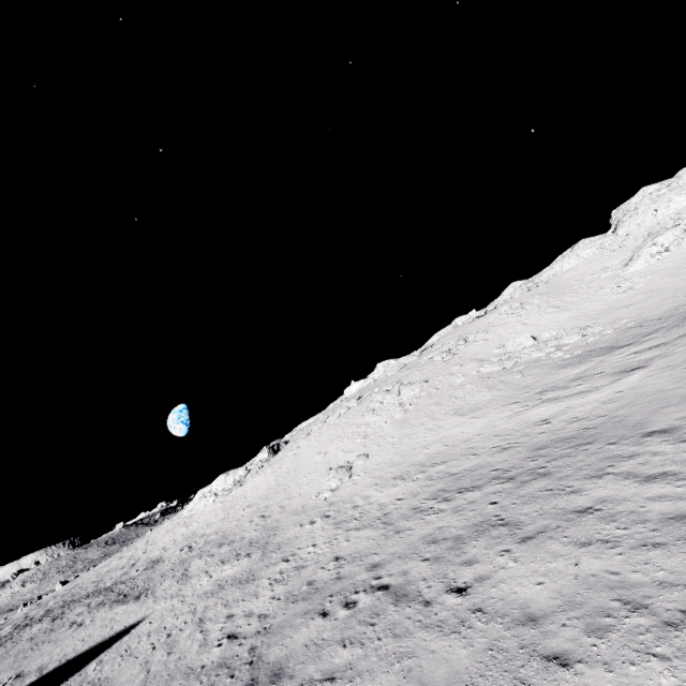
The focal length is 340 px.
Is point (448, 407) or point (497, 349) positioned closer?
point (448, 407)

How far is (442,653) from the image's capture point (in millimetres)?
7559

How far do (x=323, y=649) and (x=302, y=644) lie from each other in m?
1.10

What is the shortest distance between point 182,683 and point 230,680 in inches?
113

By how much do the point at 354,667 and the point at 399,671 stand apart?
57.5 inches

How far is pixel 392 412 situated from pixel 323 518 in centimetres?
1436

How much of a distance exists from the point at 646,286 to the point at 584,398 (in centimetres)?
2450

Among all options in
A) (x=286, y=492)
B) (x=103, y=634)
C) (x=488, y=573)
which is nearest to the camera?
(x=488, y=573)

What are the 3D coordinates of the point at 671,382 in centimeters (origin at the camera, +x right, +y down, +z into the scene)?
(1403, 167, 1465)

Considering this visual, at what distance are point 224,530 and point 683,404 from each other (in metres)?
31.7

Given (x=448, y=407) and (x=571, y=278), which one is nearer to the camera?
(x=448, y=407)

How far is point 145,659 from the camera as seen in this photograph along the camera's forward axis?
15.2 metres

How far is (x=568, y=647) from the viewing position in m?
6.29

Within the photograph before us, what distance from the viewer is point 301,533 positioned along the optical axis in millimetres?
21375

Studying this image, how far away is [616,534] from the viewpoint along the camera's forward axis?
8.36 m

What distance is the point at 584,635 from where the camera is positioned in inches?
251

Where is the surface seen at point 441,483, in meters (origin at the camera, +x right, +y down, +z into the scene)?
(5.00, 7.19, 17.50)

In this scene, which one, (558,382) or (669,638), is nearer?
(669,638)

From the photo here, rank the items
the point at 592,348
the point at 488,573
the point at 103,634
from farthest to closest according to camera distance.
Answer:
1. the point at 592,348
2. the point at 103,634
3. the point at 488,573

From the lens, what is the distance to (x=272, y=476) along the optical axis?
3778 centimetres

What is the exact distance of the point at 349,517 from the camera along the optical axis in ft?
65.5

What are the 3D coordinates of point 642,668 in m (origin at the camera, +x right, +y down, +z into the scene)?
(4.72, 5.12, 5.40)

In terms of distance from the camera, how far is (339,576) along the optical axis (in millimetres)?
13844
